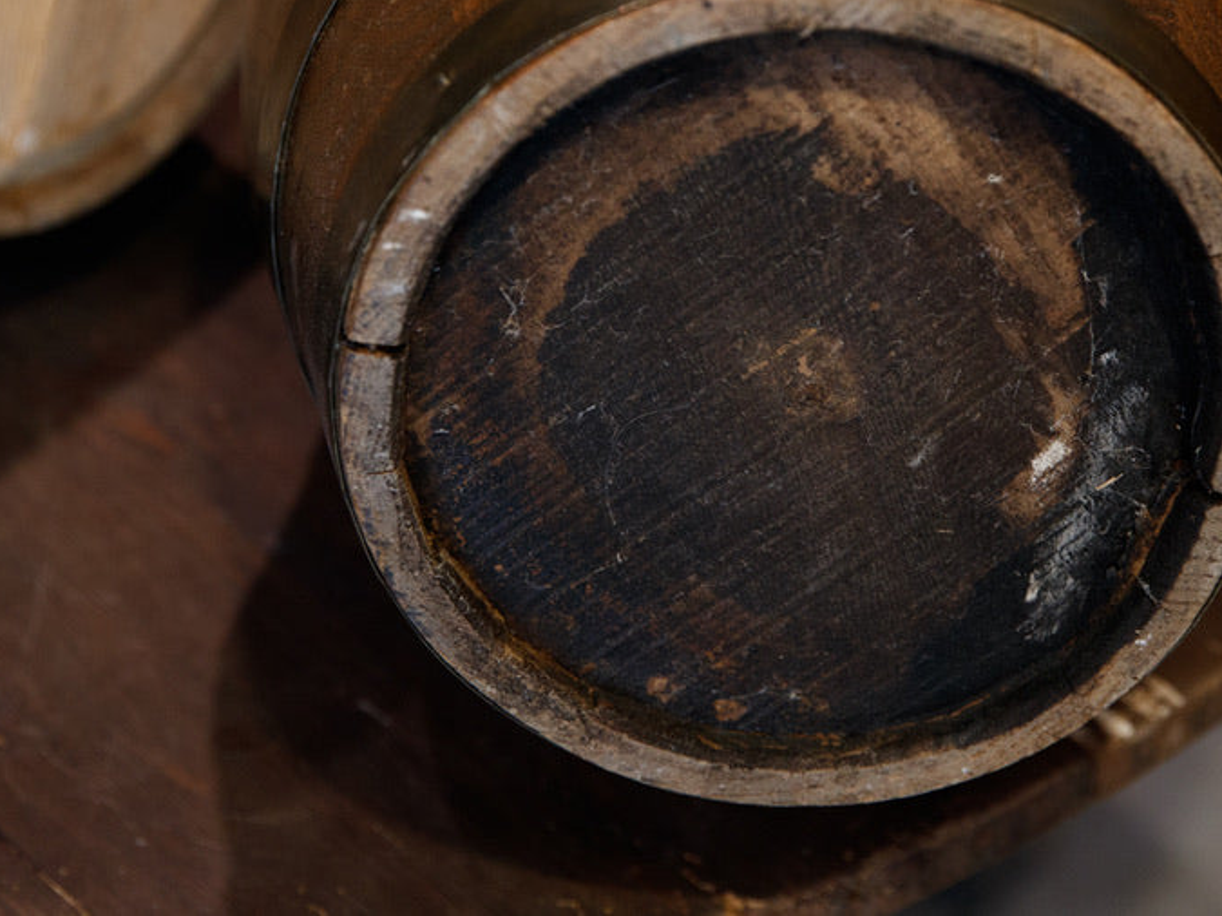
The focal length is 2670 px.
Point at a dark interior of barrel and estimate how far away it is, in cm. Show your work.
Position in the image: (821, 393)
Edge pixels: (400, 411), (1221, 382)
Size in the image = √((1221 - 400)² + (411 - 382)²) = 822 px
Physical size ≈ 17.3 cm
Distance = focal length × physical size / size in the image = 2670 × 17.3 / 822 = 56.2 cm
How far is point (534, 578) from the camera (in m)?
0.578
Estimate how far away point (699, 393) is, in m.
0.563
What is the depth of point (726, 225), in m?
0.551
